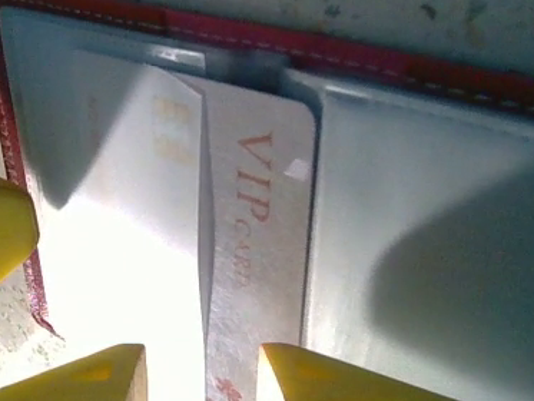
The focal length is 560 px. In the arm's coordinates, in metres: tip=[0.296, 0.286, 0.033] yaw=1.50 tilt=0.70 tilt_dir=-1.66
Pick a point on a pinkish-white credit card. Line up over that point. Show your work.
Pinkish-white credit card: at (259, 245)
Spot straight below the gripper: (264, 313)
Error right in the image ≈ -0.001 m
Error up in the image ≈ 0.015 m
Image right, in the arm's axes = (cos(yaw), sin(yaw)) = (cos(1.50), sin(1.50)) = (0.071, 0.997)
Image up, in the arm's axes = (-sin(yaw), cos(yaw)) = (-0.997, 0.071)
Move = error right × image right + error up × image up = -0.001 × (0.071, 0.997) + 0.015 × (-0.997, 0.071) = (-0.015, 0.000) m
Target = tip + move = (0.296, 0.286) + (-0.015, 0.000) = (0.281, 0.286) m
Length of the move = √((-0.015)² + 0.000²) = 0.015 m
Already lined up (within 0.02 m)? 0.015 < 0.02, so yes
